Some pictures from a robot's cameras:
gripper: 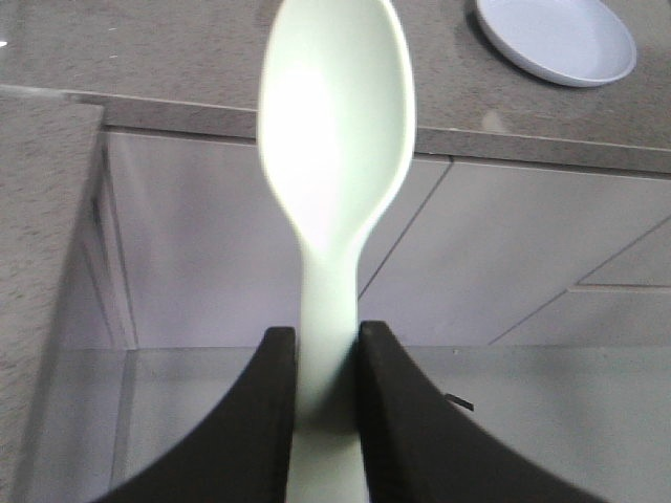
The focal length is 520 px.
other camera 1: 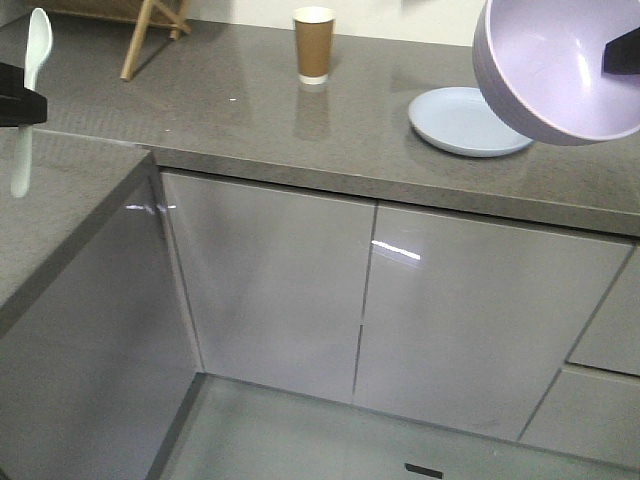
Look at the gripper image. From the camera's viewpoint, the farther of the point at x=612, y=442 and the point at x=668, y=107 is the point at x=612, y=442.
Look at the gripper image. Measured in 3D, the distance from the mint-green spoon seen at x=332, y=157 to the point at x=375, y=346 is 0.054 m.
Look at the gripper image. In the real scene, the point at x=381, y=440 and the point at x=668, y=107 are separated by 0.763 m, point to point.
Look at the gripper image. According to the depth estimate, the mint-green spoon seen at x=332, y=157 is 0.137 m from the camera.
